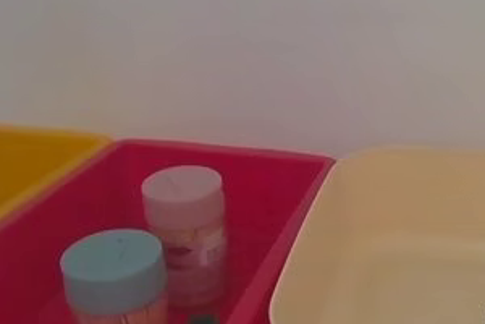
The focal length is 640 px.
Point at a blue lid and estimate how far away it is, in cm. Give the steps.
Location: (113, 269)
Opposite edges: (64, 280), (164, 264)
Size in pixels = √((164 − 64)² + (280 − 264)²) = 101 px
Physical size ≈ 4.7 cm
Distance from the camera = focal length × physical size ÷ size in pixels = 640 × 4.7 ÷ 101 = 29.8 cm
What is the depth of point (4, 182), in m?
0.519
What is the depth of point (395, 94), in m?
0.502
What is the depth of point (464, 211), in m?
0.462
